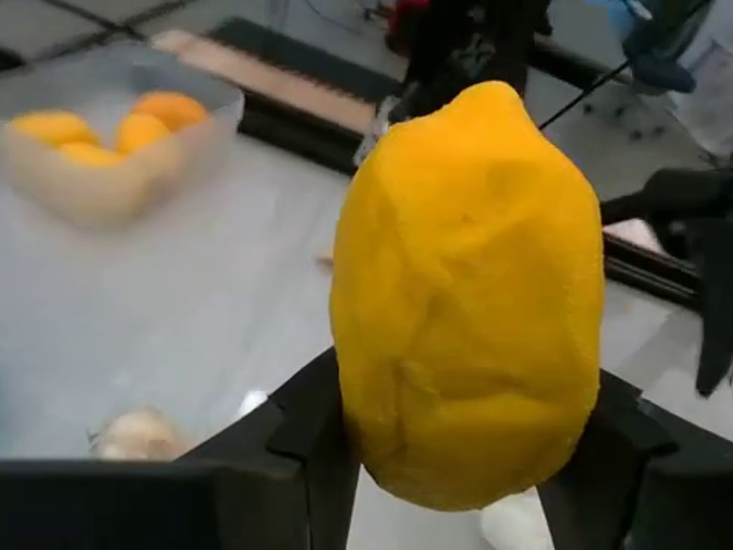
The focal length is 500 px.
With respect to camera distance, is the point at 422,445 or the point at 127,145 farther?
the point at 127,145

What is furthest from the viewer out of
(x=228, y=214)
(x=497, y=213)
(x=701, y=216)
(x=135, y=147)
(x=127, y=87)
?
(x=127, y=87)

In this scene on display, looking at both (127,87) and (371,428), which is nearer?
(371,428)

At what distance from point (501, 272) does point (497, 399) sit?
18mm

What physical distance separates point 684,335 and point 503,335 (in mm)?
551

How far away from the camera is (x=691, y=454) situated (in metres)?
0.056

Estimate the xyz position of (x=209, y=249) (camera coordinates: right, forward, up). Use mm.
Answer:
(-132, 427, 21)

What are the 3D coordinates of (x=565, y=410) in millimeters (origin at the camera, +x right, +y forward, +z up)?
(28, 67, -19)

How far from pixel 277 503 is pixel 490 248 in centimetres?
3.9

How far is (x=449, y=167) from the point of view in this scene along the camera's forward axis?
0.214 feet

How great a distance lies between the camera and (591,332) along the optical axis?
0.065 m

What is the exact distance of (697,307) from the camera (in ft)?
1.798

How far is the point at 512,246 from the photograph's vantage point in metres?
0.063

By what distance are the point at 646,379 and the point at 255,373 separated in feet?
1.155

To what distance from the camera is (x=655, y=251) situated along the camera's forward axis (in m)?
0.599

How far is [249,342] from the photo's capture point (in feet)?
1.207

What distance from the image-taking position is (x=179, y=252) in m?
0.415

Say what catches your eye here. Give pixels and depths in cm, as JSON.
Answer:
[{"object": "yellow lemon-like fruit", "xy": [468, 298], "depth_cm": 6.5}]
